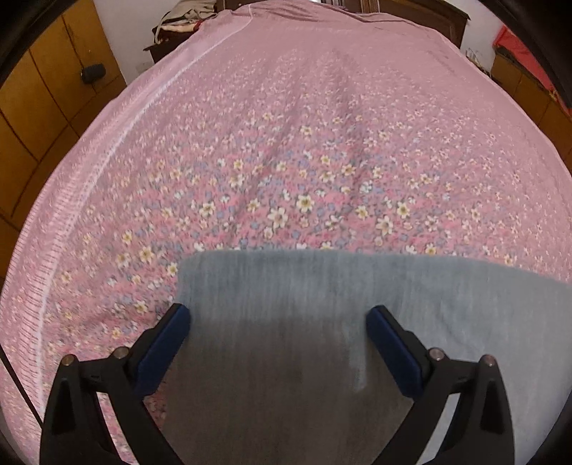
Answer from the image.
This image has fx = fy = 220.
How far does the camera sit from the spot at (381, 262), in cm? roughly 9.5 cm
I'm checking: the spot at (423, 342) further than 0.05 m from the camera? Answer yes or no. yes
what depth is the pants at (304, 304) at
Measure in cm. roughly 9.2 cm
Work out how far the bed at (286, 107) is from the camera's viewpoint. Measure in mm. roughly 160 mm
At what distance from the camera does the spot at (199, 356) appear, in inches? roughly 3.4 in
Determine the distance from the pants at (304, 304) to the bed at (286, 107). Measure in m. roughly 0.158 m
